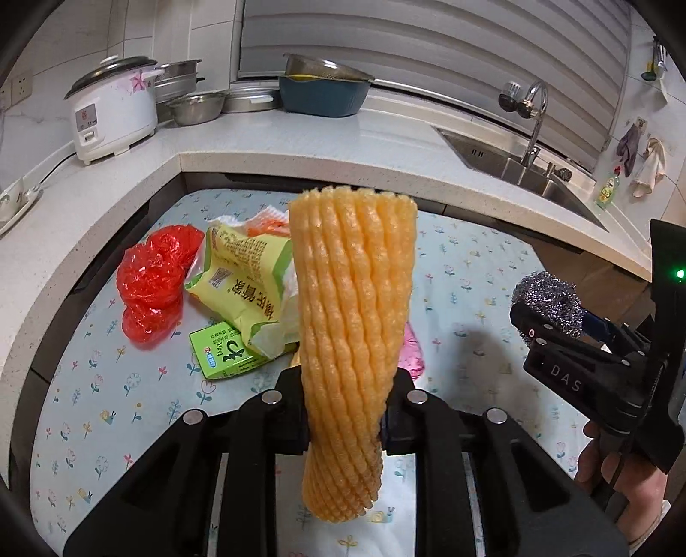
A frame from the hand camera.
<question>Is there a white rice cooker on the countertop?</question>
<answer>Yes, there is.</answer>
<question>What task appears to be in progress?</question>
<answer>Handling a ridged, orange-yellow item with a gripper.</answer>
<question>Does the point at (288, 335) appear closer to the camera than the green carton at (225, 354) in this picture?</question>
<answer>yes</answer>
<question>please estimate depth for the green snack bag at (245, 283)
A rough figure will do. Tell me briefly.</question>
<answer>Around 19 centimetres.</answer>
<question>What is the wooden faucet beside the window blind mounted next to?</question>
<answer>The faucet is metal, not wooden; it is beside the sink.</answer>
